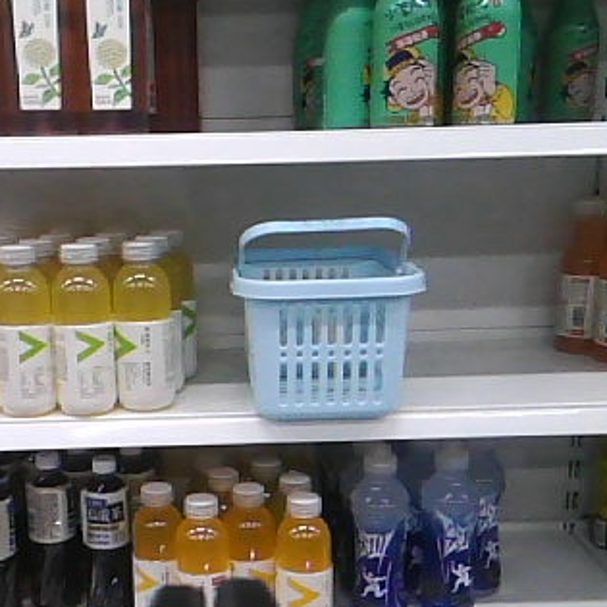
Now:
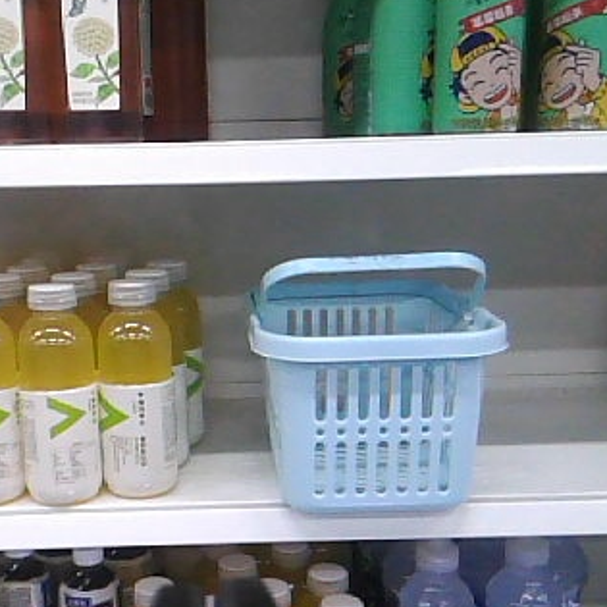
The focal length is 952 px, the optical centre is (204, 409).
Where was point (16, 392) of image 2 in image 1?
[51, 327]
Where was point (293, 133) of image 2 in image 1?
[267, 127]
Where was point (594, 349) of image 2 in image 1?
[518, 307]
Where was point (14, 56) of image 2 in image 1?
[52, 68]
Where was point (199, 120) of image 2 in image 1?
[192, 117]
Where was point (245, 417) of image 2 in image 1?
[230, 359]
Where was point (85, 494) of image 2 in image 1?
[103, 407]
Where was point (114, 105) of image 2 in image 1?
[127, 105]
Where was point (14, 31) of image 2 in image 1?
[52, 50]
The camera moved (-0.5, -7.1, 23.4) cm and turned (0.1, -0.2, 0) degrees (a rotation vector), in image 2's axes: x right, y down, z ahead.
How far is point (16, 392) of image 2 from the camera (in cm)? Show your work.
Same point in image 1: (51, 327)
Lens distortion: small
With the camera's turn undone = (51, 327) rotated by (-0.1, 0.2, 0) degrees = (54, 329)
Disparity in y = 329 - 392 = -63 px
Pixels from centre = 329 - 409 = -80 px
Depth = (focal length * move down - pixels from centre * move ahead) / disparity = (952 * (-7.1) - (-80) * 23.4) / (-63) = (-6759.2 - (-1872)) / (-63) = -4887.2 / (-63) = 77.6 cm
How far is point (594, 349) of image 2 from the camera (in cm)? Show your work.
Same point in image 1: (518, 307)
Lens distortion: small
With the camera's turn undone = (518, 307) rotated by (-0.1, 0.2, 0) degrees = (522, 309)
Disparity in x = 522 - 594 = -72 px
Pixels from centre = 522 - 204 = 318 px
Depth = (focal length * move right - pixels from centre * move ahead) / disparity = (952 * (-0.5) - 318 * 23.4) / (-72) = (-476 - 7441.2) / (-72) = -7917.2 / (-72) = 110.0 cm
